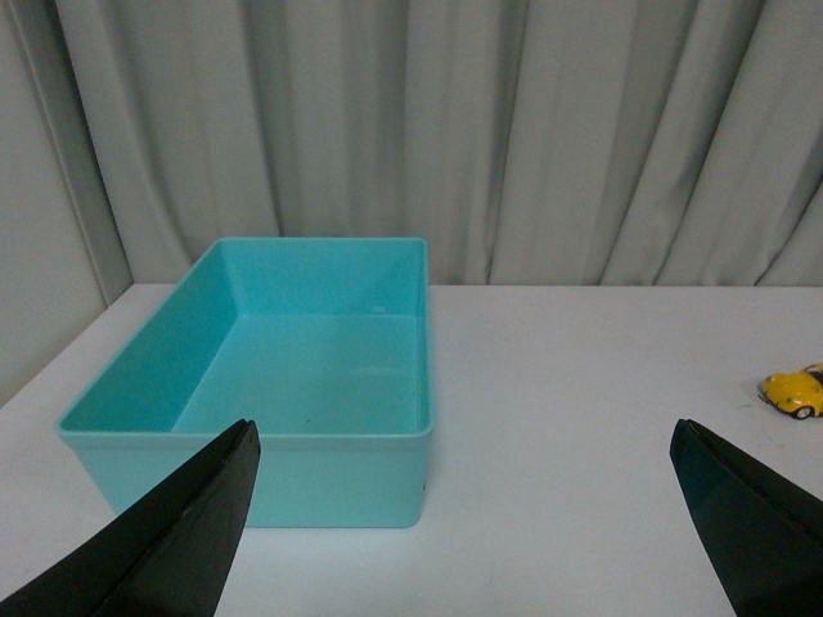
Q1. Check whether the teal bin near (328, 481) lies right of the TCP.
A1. no

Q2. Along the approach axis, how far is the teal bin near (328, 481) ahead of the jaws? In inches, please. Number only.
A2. 6.1

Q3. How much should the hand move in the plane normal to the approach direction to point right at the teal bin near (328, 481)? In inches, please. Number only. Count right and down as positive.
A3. [-2.4, 7.4]

